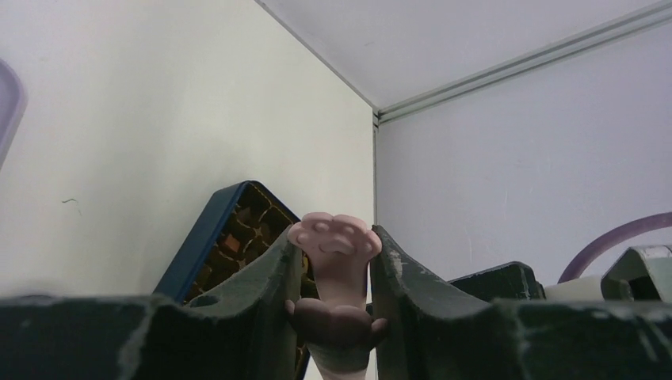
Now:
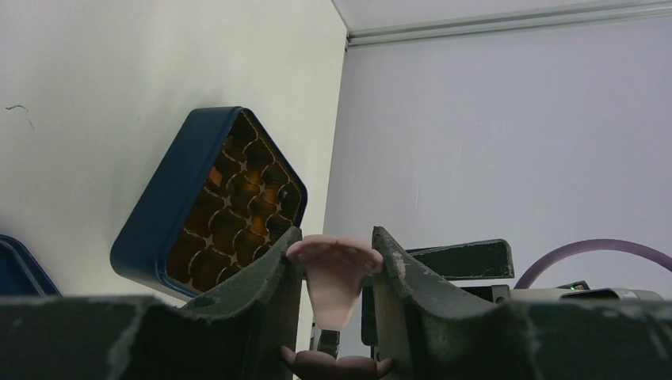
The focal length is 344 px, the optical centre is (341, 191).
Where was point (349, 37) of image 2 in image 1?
[379, 115]
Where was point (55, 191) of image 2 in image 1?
[94, 263]
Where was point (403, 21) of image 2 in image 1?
[424, 89]
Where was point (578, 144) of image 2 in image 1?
[645, 160]
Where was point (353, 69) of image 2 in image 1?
[388, 141]
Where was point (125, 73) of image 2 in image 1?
[154, 168]
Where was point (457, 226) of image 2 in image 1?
hidden
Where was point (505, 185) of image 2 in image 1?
[569, 222]
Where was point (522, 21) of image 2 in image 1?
[541, 58]
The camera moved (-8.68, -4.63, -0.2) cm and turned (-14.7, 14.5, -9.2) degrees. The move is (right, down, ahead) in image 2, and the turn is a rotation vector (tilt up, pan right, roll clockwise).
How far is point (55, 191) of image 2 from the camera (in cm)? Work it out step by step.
Match in image 1: (94, 263)
Lens distortion: small
With the camera's turn undone = (94, 263) rotated by (14.7, -14.5, 9.2) degrees = (-72, 122)
Disparity in x = -72 - 55 = -127 px
Pixels from centre = -72 - 341 = -413 px
Depth = (focal length * move right - pixels from centre * move ahead) / disparity = (344 * (-8.68) - (-413) * (-0.2)) / (-127) = (-2985.92 - 82.6) / (-127) = -3068.52 / (-127) = 24.2 cm
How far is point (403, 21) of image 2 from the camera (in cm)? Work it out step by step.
Match in image 1: (424, 89)
Lens distortion: small
With the camera's turn undone = (424, 89) rotated by (14.7, -14.5, 9.2) degrees = (363, -2)
Disparity in x = 363 - 403 = -40 px
Pixels from centre = 363 - 341 = 22 px
Depth = (focal length * move right - pixels from centre * move ahead) / disparity = (344 * (-8.68) - 22 * (-0.2)) / (-40) = (-2985.92 - (-4.4)) / (-40) = -2981.52 / (-40) = 74.5 cm
